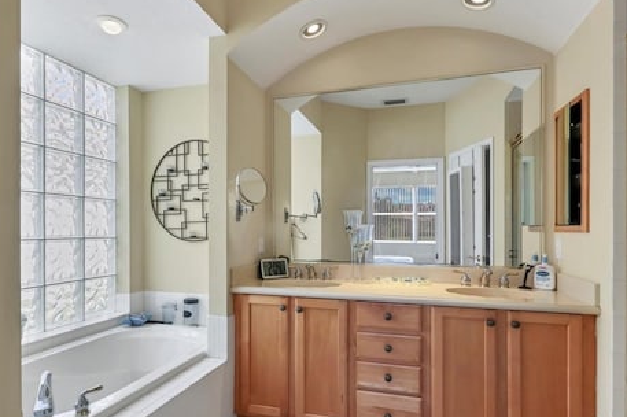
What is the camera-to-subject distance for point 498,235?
2579 millimetres

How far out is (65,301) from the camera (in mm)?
2528

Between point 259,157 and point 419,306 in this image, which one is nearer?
point 419,306

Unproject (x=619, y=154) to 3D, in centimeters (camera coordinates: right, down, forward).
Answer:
(128, -22, 182)

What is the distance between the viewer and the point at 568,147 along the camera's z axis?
2.24 m

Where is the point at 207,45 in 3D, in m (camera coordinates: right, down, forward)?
(-0.64, -0.96, 2.45)

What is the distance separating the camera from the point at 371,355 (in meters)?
2.15

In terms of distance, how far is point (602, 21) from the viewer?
197 centimetres

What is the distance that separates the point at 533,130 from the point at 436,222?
0.76 m

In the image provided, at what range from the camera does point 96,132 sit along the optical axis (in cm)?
286

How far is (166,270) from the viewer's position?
305 cm

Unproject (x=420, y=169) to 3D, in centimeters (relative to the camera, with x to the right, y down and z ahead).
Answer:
(70, -25, 277)

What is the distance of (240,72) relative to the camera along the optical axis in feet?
8.38

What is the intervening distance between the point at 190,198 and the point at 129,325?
1.04m

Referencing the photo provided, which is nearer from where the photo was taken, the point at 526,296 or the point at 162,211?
the point at 526,296

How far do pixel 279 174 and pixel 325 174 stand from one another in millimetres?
335

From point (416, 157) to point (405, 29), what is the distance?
2.63 ft

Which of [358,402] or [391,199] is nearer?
[358,402]

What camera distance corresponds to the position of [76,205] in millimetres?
2661

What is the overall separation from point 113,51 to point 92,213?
1.10 metres

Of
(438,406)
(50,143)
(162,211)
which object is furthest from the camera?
(162,211)

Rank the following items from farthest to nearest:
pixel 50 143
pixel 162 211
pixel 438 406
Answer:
pixel 162 211
pixel 50 143
pixel 438 406

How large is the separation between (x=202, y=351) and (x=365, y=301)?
0.98 meters
